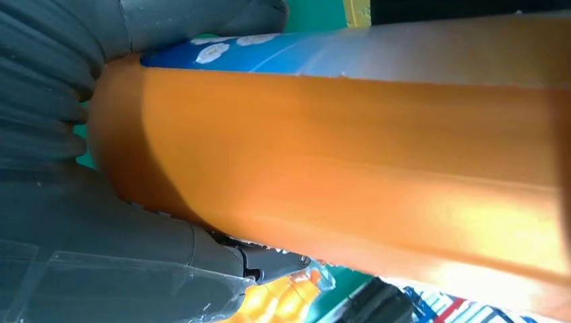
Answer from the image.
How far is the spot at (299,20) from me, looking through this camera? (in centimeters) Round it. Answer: 22 centimeters
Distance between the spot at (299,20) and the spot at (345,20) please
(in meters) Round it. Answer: 0.04 meters
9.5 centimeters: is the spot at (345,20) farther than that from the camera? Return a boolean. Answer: true
